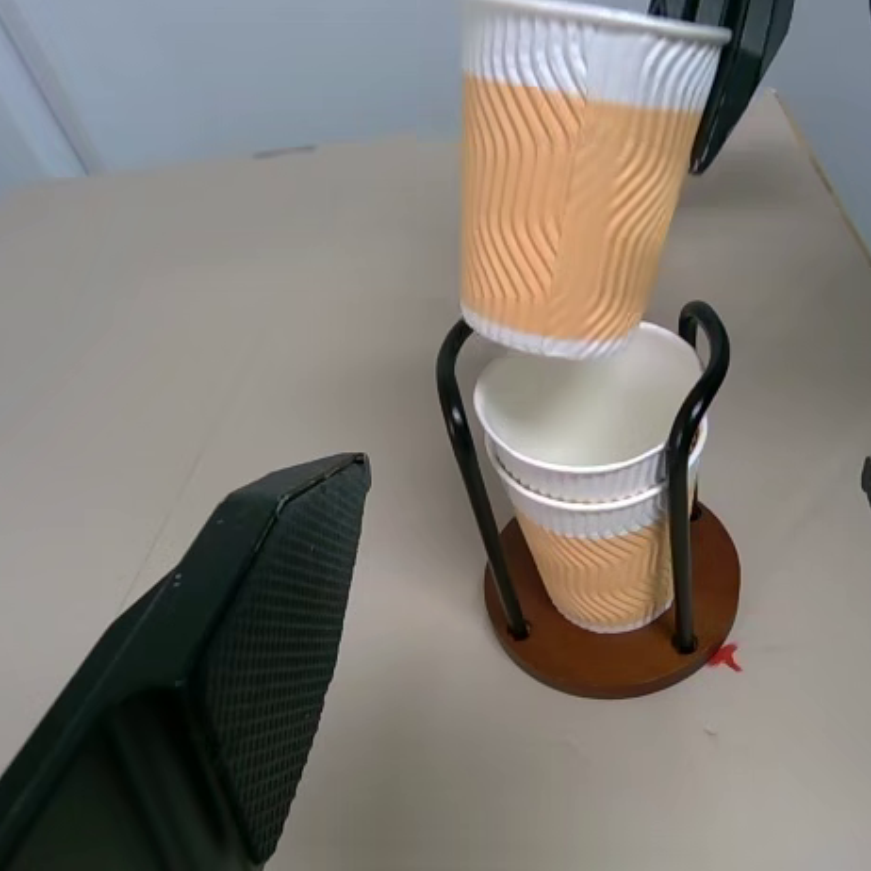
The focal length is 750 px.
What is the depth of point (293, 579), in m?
0.08
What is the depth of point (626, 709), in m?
0.26
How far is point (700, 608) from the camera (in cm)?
27.8
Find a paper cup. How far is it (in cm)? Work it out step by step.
Location: (585, 97)
Endpoints: (542, 352), (595, 8)
Apparent size = sqrt((595 - 542)**2 + (352 - 8)**2) = 348 px
Physical size ~ 8.4 cm
Distance = focal length * physical size / apparent size = 750 * 8.4 / 348 = 18.1 cm
